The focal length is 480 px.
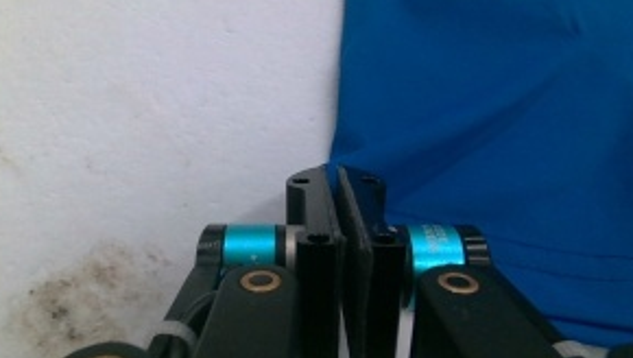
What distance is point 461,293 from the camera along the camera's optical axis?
0.071 meters

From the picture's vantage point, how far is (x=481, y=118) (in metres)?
0.134

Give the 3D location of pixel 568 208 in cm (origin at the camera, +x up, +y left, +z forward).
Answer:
(-0.8, -6.5, 12.6)

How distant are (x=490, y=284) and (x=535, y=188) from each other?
62mm

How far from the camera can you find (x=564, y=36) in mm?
165

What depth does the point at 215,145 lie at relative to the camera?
126 mm

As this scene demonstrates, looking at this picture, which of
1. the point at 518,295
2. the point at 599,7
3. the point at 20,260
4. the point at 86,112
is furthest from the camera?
the point at 599,7

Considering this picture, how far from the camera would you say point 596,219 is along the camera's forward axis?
0.127 metres

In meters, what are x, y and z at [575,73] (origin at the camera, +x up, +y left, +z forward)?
(0.033, -0.082, 0.156)

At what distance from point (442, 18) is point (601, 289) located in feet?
0.313

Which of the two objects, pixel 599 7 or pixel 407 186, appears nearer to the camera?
pixel 407 186

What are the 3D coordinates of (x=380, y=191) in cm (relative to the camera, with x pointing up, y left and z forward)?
(-0.3, -1.3, 9.9)

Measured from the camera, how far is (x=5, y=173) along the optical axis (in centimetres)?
11.1

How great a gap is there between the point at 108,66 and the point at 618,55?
6.48 inches

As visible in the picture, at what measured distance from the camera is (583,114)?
148mm

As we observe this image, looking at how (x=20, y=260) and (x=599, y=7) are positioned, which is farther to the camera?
(x=599, y=7)

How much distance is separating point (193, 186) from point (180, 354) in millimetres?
62

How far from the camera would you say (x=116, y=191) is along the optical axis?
4.51 inches

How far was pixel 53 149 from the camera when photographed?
0.116 metres

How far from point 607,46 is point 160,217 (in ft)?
0.515

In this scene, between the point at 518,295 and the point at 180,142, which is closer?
the point at 518,295

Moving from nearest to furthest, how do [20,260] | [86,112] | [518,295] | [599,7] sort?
[518,295], [20,260], [86,112], [599,7]

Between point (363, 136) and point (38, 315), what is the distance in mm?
87
